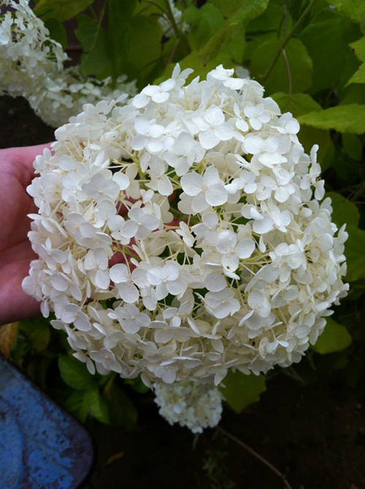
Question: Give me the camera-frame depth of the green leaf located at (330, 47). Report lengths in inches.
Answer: I'd say 25.2 in.

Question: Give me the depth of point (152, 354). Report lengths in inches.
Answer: I'd say 18.4 in.

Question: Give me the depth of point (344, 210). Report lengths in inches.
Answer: I'd say 25.2 in.

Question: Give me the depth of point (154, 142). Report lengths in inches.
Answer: I'd say 18.0 in.

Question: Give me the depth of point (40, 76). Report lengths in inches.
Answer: I'd say 25.8 in.

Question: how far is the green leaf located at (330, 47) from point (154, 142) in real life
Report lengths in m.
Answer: Around 0.269 m.

